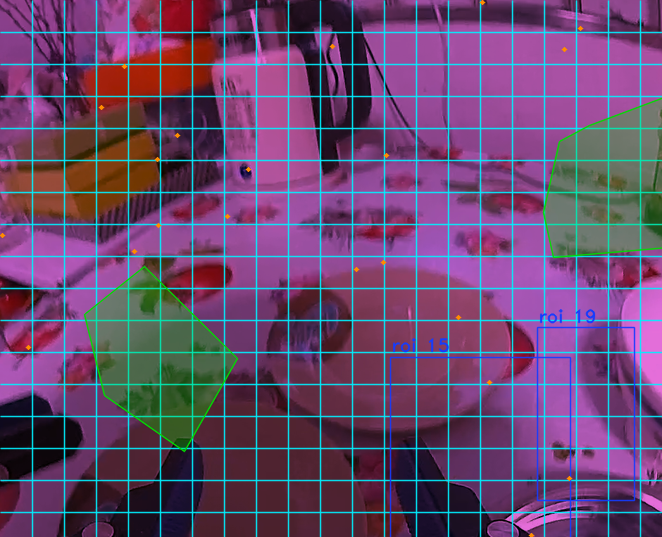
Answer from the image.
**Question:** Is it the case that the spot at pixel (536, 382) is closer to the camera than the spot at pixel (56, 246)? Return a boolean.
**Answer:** true

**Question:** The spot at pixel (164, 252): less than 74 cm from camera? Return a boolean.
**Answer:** true

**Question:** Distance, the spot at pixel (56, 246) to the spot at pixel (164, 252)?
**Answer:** 22.7 cm

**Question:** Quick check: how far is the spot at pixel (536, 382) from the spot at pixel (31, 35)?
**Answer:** 109.7 cm

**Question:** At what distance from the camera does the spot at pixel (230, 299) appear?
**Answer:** 34.3 cm

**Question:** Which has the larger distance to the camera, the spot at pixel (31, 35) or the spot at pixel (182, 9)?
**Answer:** the spot at pixel (31, 35)

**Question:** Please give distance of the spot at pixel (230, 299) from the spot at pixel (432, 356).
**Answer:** 17.0 cm

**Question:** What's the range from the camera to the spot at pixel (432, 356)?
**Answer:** 25.8 cm

